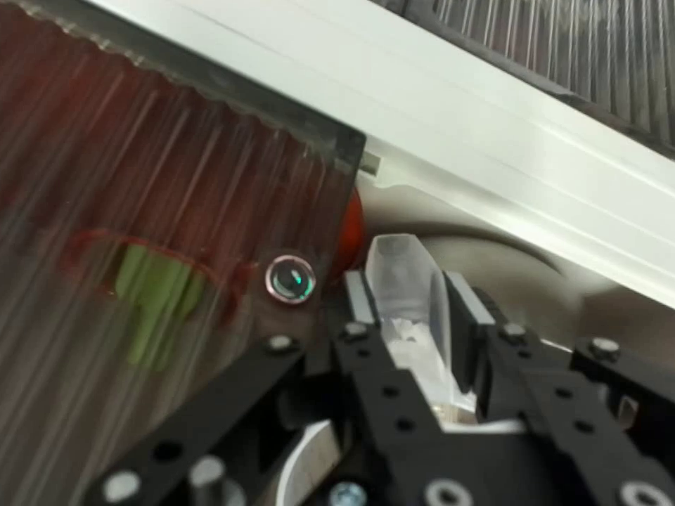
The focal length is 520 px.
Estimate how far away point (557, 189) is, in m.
0.193
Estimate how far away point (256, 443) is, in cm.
10.7
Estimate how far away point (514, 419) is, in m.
0.108
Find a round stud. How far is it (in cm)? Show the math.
Pixel: (290, 280)
Edges: (266, 270), (314, 289)
Apparent size = √((314 − 266)² + (289 − 270)²) = 52 px
True size ≈ 1.5 cm
Depth = focal length × true size ÷ apparent size = 520 × 1.5 ÷ 52 = 15.0 cm
